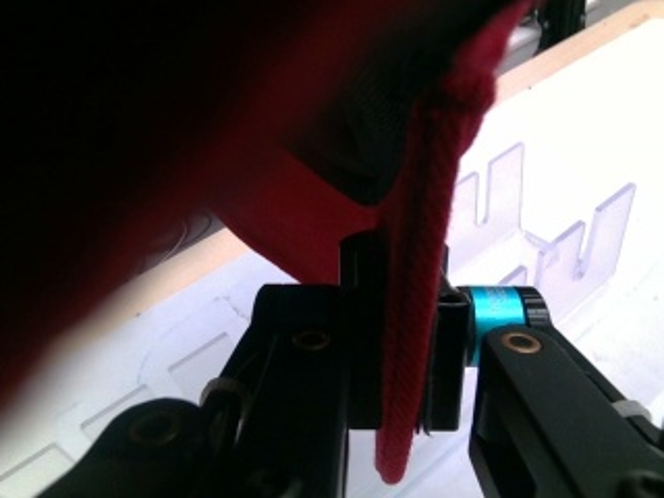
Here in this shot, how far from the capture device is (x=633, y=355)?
22.6cm

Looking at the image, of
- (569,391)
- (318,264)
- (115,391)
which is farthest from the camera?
(115,391)

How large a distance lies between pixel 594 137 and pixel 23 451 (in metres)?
0.483

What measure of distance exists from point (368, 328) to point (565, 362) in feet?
0.108

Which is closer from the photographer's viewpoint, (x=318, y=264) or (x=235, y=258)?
(x=318, y=264)

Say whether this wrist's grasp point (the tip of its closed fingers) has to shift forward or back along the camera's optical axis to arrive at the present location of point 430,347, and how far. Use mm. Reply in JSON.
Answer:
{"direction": "back", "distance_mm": 31}

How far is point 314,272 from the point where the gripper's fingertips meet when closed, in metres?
0.041

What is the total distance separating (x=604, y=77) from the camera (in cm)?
47.4

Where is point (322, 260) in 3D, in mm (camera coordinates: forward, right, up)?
(140, -3, -4)

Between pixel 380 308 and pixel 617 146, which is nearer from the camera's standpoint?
pixel 380 308

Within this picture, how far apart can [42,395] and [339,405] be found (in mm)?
315

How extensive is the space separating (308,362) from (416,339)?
0.019 metres

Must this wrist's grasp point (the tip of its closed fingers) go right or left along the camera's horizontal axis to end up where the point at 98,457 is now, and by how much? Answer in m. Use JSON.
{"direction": "left", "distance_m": 0.041}

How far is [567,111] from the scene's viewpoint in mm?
439

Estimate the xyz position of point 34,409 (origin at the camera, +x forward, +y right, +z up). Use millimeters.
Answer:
(291, -189, -102)

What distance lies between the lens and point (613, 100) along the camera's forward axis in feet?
1.428

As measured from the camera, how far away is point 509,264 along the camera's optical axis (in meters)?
0.296

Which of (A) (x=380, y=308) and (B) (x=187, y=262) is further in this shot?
(B) (x=187, y=262)

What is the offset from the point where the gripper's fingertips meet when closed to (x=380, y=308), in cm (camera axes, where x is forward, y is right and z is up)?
(-3.0, -0.4, -0.3)

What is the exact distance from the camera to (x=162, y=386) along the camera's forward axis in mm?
288

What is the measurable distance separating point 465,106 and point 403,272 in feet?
0.086

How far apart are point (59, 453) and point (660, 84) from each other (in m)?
0.588

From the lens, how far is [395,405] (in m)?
0.081

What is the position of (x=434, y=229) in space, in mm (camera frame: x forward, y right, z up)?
(67, 15, 3)

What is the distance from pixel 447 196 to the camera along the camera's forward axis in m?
0.066

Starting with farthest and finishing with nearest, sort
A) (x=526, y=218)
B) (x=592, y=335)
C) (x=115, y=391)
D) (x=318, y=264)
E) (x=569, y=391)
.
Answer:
(x=526, y=218) → (x=115, y=391) → (x=592, y=335) → (x=318, y=264) → (x=569, y=391)

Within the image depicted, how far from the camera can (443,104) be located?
2.37 inches
